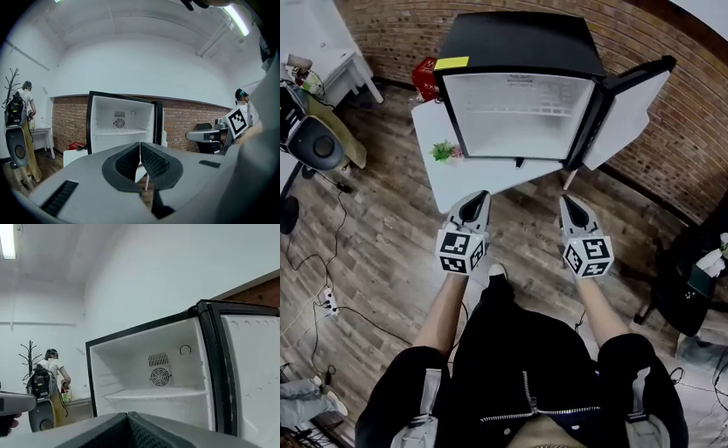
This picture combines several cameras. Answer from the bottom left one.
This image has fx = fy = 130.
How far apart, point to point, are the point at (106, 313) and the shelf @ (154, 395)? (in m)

1.573 metres.

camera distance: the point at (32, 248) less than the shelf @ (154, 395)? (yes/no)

No.

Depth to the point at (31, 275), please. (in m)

2.092 metres.

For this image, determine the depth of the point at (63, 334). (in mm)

2263 millimetres.

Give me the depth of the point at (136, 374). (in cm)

59.0 centimetres.

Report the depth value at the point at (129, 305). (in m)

1.358 metres.

